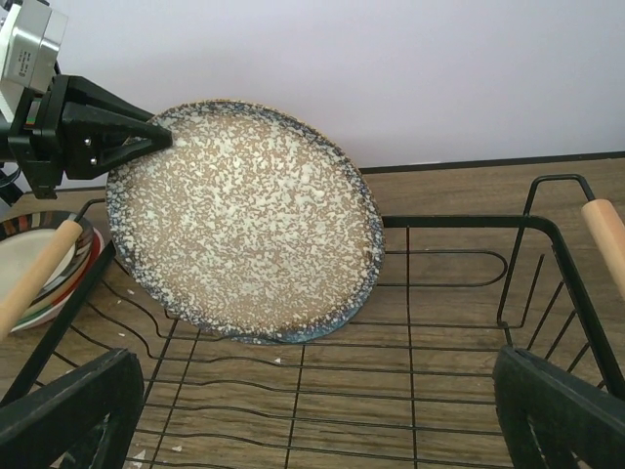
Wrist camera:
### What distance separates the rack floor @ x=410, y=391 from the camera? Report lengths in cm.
39.5 centimeters

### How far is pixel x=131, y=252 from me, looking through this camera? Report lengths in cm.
39.7 centimeters

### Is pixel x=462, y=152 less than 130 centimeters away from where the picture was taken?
yes

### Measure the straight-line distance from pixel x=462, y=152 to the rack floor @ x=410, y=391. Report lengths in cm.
39.8 centimeters

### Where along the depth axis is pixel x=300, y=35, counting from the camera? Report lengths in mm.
508 millimeters

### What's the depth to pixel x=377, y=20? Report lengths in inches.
19.0 inches

